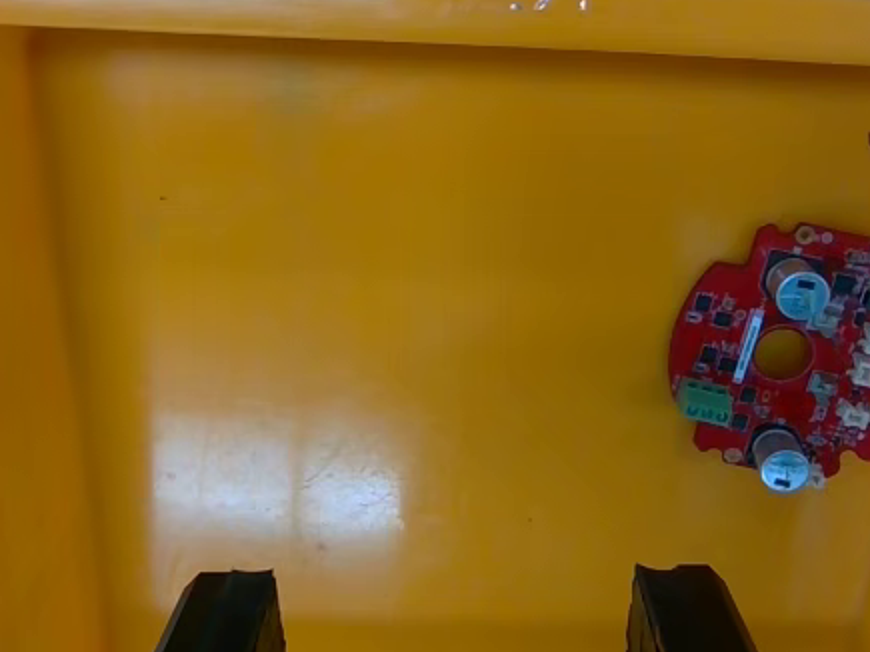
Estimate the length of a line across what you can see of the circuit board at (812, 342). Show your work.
True span ≈ 7.3 cm
Opposite edges: (791, 432), (839, 231)
Span in pixels = √((839 − 791)² + (432 − 231)²) = 207 px
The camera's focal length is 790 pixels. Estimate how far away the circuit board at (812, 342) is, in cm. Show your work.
Depth = focal length × true span / span in pixels = 790 × 7.3 / 207 = 27.9 cm
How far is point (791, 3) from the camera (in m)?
0.177
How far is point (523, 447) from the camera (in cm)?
28.7
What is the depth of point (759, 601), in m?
0.312
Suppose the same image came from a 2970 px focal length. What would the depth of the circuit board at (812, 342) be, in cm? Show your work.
Depth = focal length × true span / span in pixels = 2970 × 7.3 / 207 = 104.7 cm
